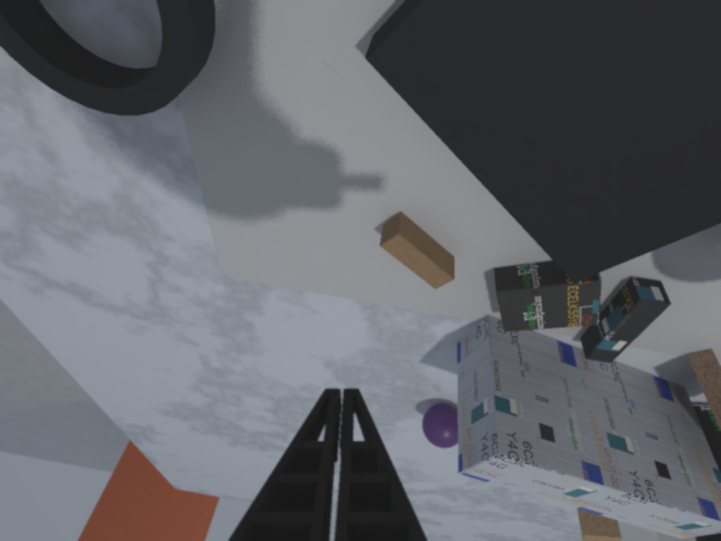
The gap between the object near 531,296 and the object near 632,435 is 0.01 m.
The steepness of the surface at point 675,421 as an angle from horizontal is 90°.
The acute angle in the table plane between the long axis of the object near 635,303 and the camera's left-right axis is 86°.
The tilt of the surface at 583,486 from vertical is 88°.
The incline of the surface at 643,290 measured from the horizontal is 90°.
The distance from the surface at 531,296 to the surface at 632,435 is 0.13 m.
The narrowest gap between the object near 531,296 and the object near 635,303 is 0.01 m.
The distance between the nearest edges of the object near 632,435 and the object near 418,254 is 0.06 m.
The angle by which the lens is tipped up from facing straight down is 48°.
